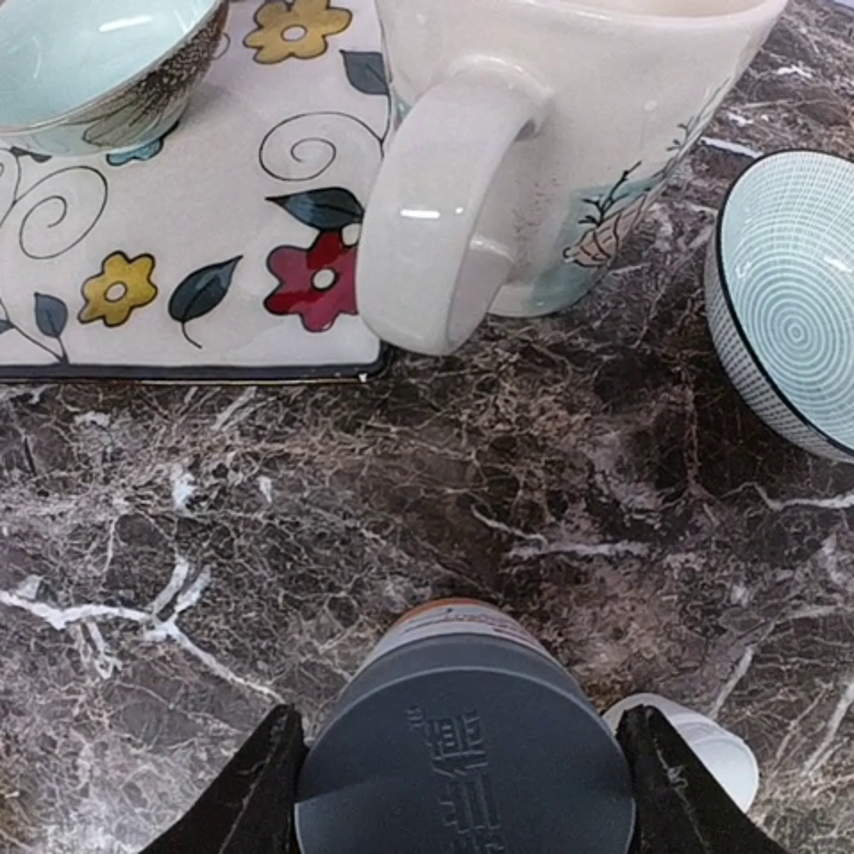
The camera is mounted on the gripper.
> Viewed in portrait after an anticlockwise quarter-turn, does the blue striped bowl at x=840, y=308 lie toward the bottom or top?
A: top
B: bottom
A
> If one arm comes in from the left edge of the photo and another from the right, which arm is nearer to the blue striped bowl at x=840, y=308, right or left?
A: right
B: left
A
